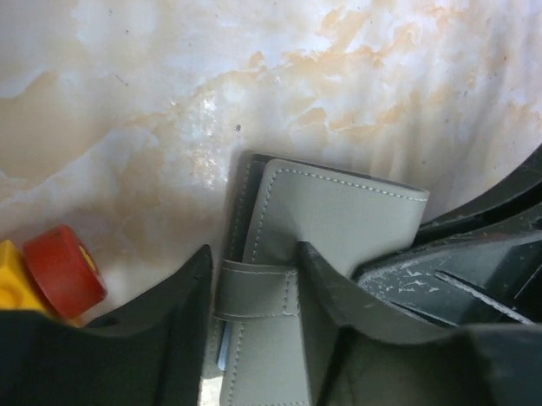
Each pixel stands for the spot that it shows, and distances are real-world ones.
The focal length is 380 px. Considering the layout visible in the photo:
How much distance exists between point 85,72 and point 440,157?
0.186m

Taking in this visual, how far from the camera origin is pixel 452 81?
20.3 cm

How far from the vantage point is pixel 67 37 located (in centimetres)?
10.6

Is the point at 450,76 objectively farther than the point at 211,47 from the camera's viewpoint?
Yes

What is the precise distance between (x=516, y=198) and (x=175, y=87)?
15.5 cm

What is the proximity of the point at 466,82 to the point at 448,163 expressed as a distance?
4.5cm

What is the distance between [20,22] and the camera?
0.099 m

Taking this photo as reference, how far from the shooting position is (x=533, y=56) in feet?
0.781

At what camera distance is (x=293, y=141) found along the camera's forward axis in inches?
6.27

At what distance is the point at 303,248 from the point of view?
13.7 cm

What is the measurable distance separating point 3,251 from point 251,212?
8.5cm

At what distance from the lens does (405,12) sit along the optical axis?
0.564 ft

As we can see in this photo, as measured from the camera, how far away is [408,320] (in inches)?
2.99

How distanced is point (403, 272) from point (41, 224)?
5.48 inches

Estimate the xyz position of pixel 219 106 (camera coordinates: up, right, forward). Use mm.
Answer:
(35, -19, 137)

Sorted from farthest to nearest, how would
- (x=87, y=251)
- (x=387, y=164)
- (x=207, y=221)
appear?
(x=387, y=164)
(x=207, y=221)
(x=87, y=251)

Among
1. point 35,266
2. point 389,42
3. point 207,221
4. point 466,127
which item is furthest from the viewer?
point 466,127

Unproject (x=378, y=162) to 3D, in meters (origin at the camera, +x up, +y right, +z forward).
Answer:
(0.020, 0.054, 0.190)

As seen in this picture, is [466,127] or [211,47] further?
[466,127]

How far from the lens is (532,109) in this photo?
25.5 cm

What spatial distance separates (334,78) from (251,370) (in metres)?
0.127

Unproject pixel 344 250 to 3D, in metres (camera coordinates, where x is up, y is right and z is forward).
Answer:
(-0.020, 0.030, 0.157)

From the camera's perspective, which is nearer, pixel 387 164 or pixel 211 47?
pixel 211 47
